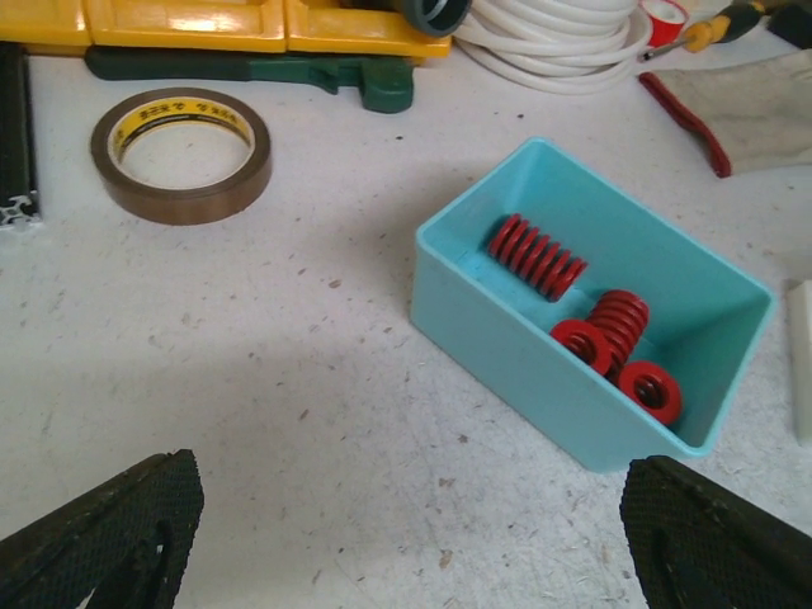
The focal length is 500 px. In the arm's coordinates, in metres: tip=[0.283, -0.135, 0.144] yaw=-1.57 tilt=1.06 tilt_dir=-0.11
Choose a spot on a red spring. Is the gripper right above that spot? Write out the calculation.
Red spring: at (520, 246)
Spot straight below the gripper: (361, 571)
Gap right in the image ≈ 0.077 m
Gap up in the image ≈ 0.161 m
Image right, in the arm's axes = (cos(yaw), sin(yaw)) = (cos(-1.57), sin(-1.57)) = (0.001, -1.000)
Image up, in the arm's axes = (-sin(yaw), cos(yaw)) = (1.000, 0.001)
Move = gap right · image right + gap up · image up = 0.077 · (0.001, -1.000) + 0.161 · (1.000, 0.001) = (0.161, -0.077) m
Target = tip + move = (0.283, -0.135) + (0.161, -0.077) = (0.444, -0.212) m
Length of the move = √(0.161² + (-0.077)²) = 0.178 m
Lined up (within 0.02 m)? 0.178 ≥ 0.02, so no
